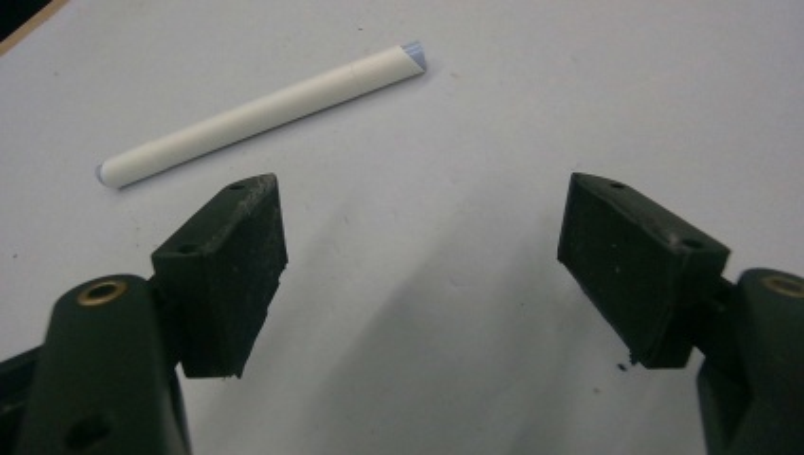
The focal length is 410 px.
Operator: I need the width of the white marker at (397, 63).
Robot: 1.2 centimetres
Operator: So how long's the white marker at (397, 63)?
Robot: 14.5 centimetres
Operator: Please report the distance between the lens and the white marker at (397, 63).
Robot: 15.6 centimetres
